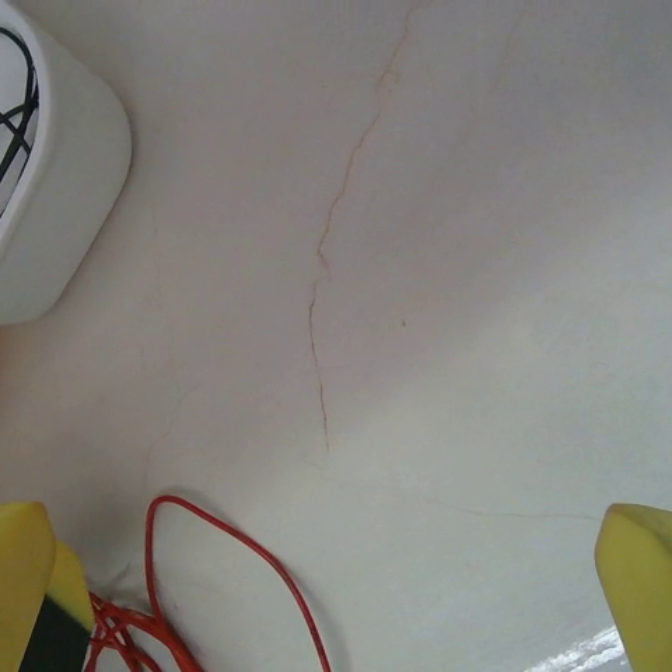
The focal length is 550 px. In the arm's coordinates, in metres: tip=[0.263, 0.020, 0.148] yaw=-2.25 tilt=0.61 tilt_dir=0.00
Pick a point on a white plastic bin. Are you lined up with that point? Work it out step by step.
White plastic bin: at (63, 196)
Going straight down, the gripper lands at: (462, 421)
Offset right in the image ~ -0.168 m
Offset up in the image ~ 0.095 m
Image right, in the arm's axes = (cos(yaw), sin(yaw)) = (cos(-2.25), sin(-2.25)) = (-0.628, -0.778)
Image up, in the arm's axes = (-sin(yaw), cos(yaw)) = (0.778, -0.628)
Move = offset right * image right + offset up * image up = -0.168 * (-0.628, -0.778) + 0.095 * (0.778, -0.628) = (0.179, 0.071) m
Target = tip + move = (0.263, 0.020) + (0.179, 0.071) = (0.442, 0.091) m
Distance to move = sqrt(0.179**2 + 0.071**2) = 0.193 m
Lined up (within 0.02 m)? 0.193 >= 0.02, so no
